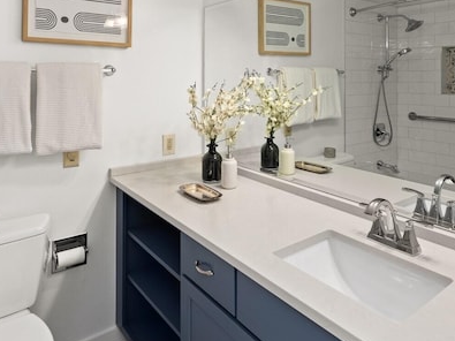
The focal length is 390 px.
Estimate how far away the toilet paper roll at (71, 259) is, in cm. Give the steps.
Edge pixels: (55, 262), (86, 254)
True size ≈ 15.3 cm
Size in the image = sqrt((86 - 55)^2 + (262 - 254)^2) = 32 px
Depth = focal length * true size / size in the image = 390 * 15.3 / 32 = 186.5 cm
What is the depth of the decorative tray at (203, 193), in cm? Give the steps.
Edge pixels: (179, 186), (219, 199)
True size ≈ 18.4 cm
Size in the image = sqrt((219 - 179)^2 + (199 - 186)^2) = 42 px
Depth = focal length * true size / size in the image = 390 * 18.4 / 42 = 170.9 cm
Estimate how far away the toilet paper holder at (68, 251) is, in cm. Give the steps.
Edge pixels: (87, 234), (51, 273)
True size ≈ 26.1 cm
Size in the image = sqrt((87 - 51)^2 + (273 - 234)^2) = 53 px
Depth = focal length * true size / size in the image = 390 * 26.1 / 53 = 192.1 cm
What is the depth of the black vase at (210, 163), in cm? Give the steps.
Edge pixels: (212, 139), (212, 182)
True size ≈ 21.6 cm
Size in the image = 182 - 139 = 43 px
Depth = focal length * true size / size in the image = 390 * 21.6 / 43 = 195.9 cm
